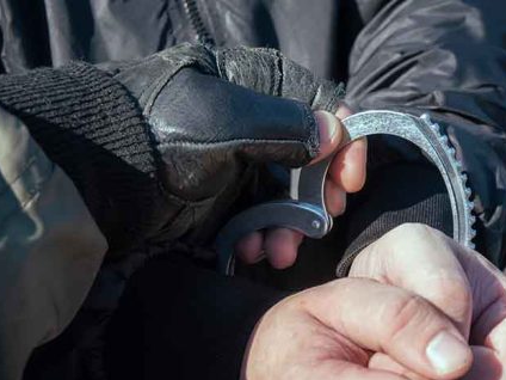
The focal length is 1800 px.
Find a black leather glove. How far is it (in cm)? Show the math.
Pixel: (170, 130)
Opposite edges: (37, 141), (334, 109)
Size in pixels = √((334 - 37)² + (141 - 109)²) = 299 px
Physical size ≈ 12.5 cm
Depth = focal length · physical size / size in pixels = 1800 · 12.5 / 299 = 75.3 cm
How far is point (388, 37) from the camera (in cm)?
92.3
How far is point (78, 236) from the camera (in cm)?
69.5
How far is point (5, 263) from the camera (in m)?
0.665
